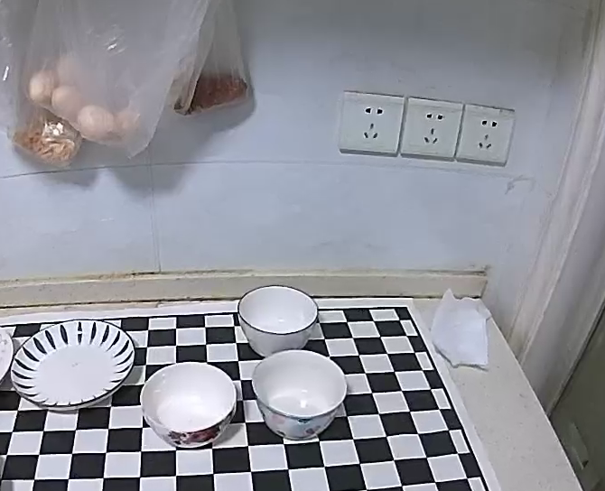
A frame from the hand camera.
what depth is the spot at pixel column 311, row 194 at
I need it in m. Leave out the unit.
0.833
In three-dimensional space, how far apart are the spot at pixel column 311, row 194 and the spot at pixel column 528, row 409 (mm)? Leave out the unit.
446
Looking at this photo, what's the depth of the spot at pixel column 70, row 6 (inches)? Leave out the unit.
23.1
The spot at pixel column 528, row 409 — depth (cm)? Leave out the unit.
73.5
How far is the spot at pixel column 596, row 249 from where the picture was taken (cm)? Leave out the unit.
74.5
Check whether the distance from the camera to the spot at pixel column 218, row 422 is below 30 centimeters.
no
